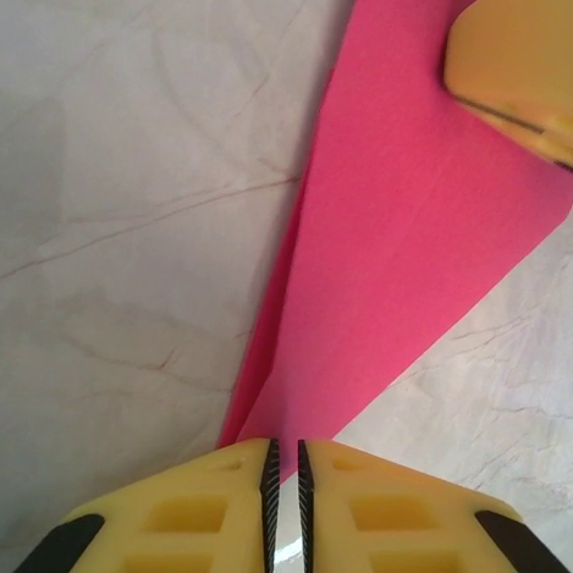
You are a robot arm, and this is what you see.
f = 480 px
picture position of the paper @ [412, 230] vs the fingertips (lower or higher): higher
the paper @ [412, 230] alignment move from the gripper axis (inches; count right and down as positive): [1.1, -1.4]
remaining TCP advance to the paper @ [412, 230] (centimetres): 3.2
